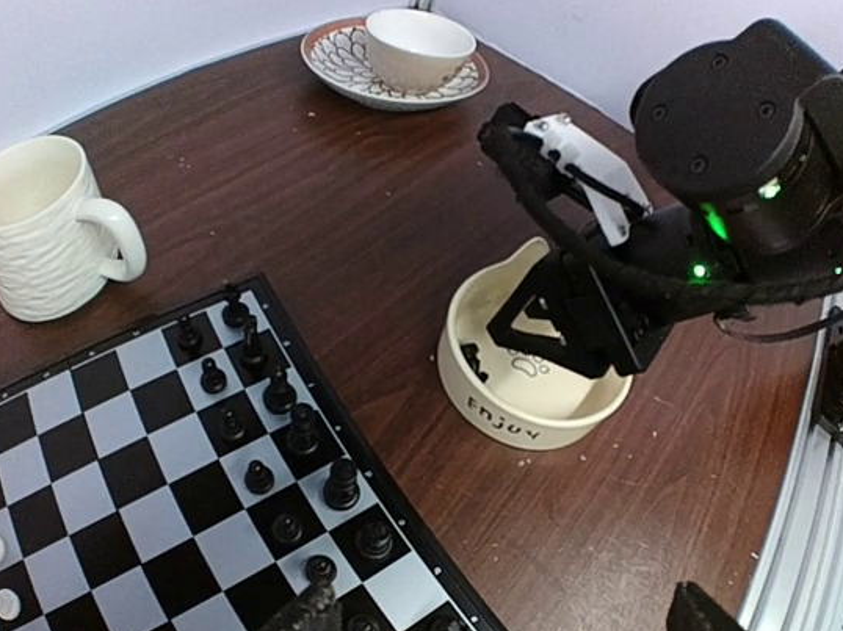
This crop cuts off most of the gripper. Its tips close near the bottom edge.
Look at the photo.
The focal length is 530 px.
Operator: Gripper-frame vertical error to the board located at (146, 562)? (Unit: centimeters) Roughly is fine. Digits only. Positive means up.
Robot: -10
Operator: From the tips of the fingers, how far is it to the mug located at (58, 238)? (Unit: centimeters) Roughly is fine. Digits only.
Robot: 32
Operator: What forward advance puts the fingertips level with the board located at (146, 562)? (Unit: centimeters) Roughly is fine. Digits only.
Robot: 8
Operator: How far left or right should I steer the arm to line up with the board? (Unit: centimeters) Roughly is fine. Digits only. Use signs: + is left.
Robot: 18
